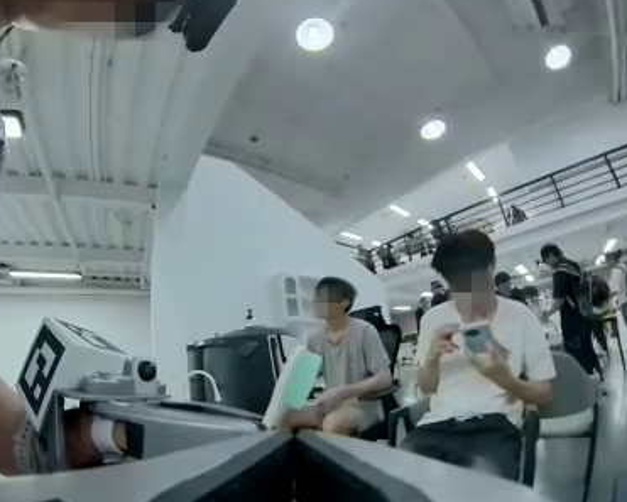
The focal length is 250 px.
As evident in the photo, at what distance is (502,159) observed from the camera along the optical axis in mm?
5539

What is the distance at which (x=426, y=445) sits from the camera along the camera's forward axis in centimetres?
56.5

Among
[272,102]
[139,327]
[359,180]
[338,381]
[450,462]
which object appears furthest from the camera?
[359,180]

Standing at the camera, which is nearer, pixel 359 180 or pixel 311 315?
pixel 311 315

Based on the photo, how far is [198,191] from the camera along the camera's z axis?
3053 mm

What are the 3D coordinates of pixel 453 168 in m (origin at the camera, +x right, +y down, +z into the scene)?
(3.566, -2.223, 6.184)

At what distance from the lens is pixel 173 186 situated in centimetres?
206.1

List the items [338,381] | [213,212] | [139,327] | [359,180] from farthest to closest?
[359,180] > [139,327] > [213,212] > [338,381]

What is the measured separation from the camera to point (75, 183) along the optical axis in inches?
74.06

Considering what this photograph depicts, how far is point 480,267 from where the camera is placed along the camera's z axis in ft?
2.368

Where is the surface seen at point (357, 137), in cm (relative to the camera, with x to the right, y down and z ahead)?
(104.1, -271.5, 600.7)

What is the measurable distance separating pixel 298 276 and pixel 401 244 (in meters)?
4.526

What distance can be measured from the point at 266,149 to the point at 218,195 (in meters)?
3.261

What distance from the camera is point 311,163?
263.64 inches

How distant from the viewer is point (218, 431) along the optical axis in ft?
0.345

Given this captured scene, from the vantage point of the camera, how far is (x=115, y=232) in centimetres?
290.2

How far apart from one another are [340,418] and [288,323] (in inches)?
78.86

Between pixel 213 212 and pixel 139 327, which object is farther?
pixel 139 327

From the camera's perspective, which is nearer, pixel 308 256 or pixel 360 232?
pixel 308 256

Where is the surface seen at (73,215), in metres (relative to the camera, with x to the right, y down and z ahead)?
(-2.779, -0.554, 2.343)

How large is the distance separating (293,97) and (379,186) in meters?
3.375

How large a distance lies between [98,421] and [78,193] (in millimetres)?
2797

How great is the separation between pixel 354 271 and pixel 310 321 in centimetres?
164.8
